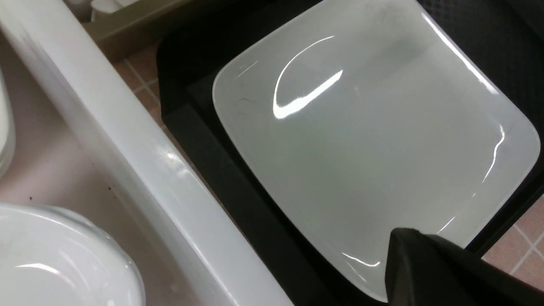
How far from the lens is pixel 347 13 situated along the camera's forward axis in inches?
14.81

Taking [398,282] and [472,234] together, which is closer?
[398,282]

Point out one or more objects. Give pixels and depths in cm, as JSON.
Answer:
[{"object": "large white plate", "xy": [362, 148], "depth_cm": 33.8}, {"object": "black tray", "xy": [236, 183], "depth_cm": 29.7}]

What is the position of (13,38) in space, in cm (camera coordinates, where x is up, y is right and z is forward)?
(7.0, -15.8, 23.9)

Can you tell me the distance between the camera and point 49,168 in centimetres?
28.8

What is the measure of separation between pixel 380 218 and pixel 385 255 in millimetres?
30

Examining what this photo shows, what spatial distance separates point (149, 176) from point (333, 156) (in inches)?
7.68

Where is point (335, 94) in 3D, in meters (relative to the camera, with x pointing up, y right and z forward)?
(0.053, 0.057, 0.349)

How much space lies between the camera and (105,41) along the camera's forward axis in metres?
0.240

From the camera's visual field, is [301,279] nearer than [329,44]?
Yes

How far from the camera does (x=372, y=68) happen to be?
36.6 cm

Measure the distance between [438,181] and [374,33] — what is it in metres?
0.152

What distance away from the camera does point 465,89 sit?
1.234 feet

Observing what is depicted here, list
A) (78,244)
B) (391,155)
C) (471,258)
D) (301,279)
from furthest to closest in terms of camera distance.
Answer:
1. (391,155)
2. (301,279)
3. (78,244)
4. (471,258)

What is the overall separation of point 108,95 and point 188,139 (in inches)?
5.12

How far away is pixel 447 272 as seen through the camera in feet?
0.306

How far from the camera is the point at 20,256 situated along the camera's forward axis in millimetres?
219

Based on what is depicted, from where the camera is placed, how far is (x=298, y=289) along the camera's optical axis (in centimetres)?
27.4
